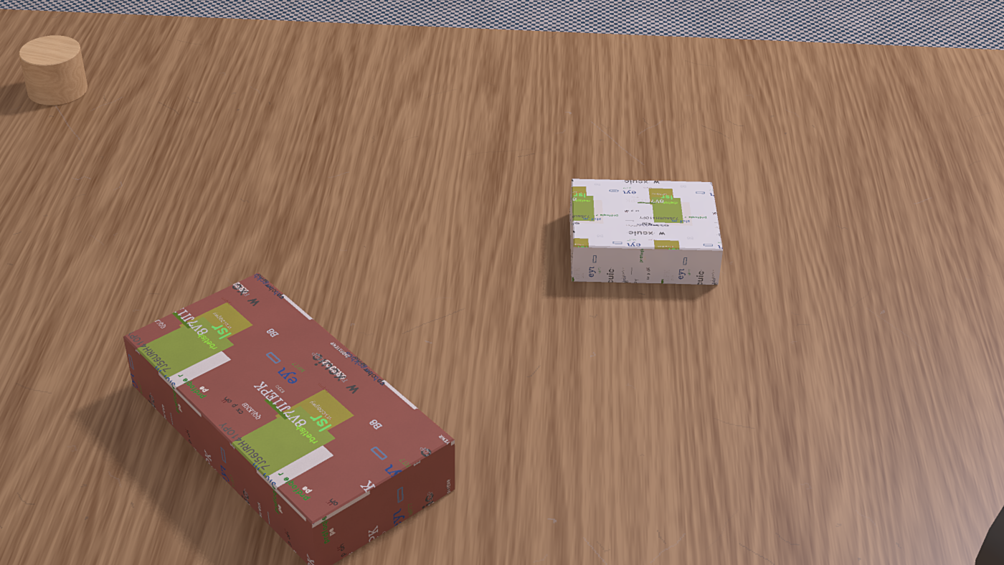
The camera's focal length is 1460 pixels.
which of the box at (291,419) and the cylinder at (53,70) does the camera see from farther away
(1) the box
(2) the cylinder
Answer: (2) the cylinder
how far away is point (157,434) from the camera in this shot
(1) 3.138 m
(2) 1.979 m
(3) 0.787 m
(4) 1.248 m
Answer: (3) 0.787 m
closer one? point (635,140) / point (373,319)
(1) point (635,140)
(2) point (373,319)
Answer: (2) point (373,319)
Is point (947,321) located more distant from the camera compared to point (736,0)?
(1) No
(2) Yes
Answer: (1) No
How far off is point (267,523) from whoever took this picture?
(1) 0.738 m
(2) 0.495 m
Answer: (1) 0.738 m
